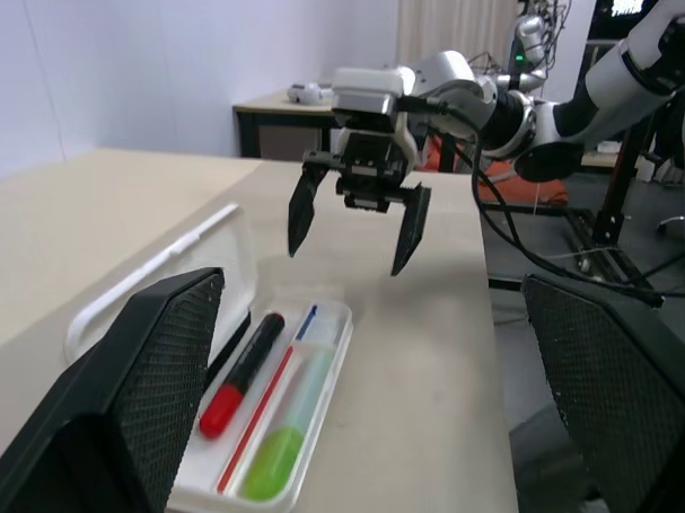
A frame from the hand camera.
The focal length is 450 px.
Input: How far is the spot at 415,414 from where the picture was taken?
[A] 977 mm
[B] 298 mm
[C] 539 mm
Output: B
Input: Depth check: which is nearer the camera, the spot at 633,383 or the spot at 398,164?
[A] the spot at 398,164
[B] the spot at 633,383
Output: B
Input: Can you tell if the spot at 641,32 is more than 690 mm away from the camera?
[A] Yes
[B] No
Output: B
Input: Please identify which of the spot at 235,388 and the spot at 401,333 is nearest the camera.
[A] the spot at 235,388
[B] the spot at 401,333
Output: A
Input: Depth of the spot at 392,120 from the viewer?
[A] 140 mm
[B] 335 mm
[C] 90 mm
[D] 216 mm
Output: B
